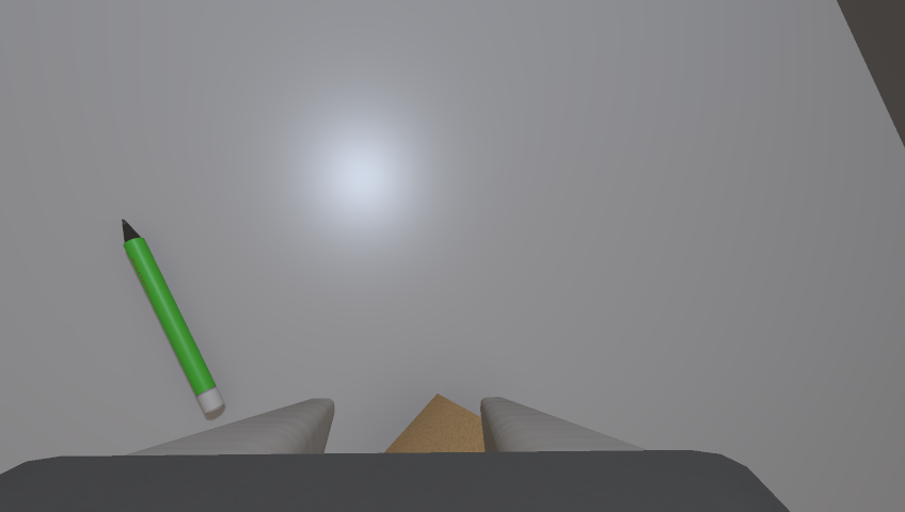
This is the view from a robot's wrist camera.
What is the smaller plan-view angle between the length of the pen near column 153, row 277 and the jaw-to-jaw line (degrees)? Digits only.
62

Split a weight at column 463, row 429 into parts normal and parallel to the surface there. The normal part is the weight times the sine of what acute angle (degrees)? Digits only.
0

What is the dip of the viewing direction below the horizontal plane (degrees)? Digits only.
75

